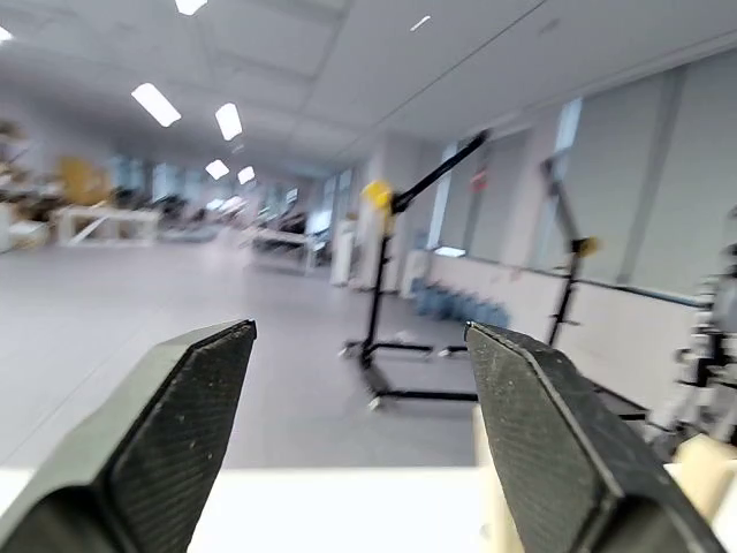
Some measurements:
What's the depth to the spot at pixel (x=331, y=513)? 448 mm
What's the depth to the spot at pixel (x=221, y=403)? 82 mm
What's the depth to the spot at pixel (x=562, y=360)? 67 mm
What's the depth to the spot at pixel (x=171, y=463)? 66 mm
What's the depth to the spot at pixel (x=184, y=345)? 75 mm
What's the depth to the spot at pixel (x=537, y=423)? 66 mm
